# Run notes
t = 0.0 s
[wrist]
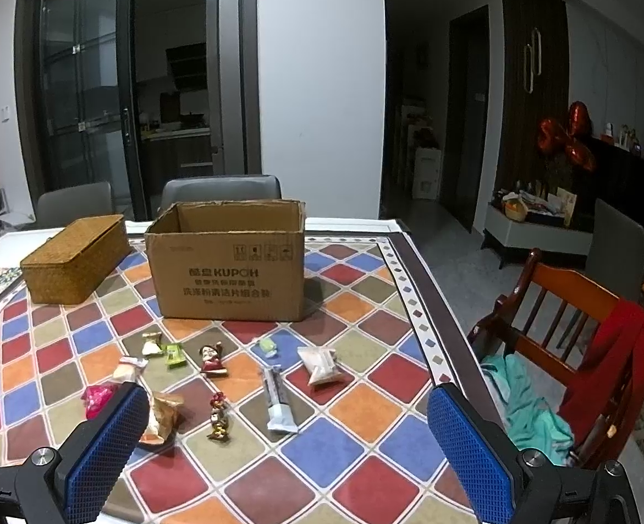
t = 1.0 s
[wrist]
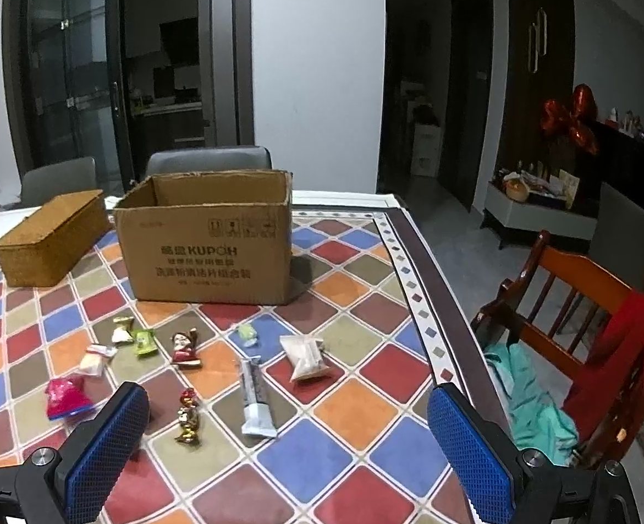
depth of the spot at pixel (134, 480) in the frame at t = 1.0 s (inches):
9
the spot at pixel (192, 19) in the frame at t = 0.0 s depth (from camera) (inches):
110
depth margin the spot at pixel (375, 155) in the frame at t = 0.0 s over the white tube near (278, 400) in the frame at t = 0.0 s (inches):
49
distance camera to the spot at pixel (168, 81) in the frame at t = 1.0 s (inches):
126
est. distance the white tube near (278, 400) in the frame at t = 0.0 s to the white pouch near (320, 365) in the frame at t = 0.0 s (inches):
3
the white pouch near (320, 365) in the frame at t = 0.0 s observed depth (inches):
16
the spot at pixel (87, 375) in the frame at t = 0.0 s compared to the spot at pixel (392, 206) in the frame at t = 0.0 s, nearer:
spot at pixel (87, 375) in the frame at t = 0.0 s
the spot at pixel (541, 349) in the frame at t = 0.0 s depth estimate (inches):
24
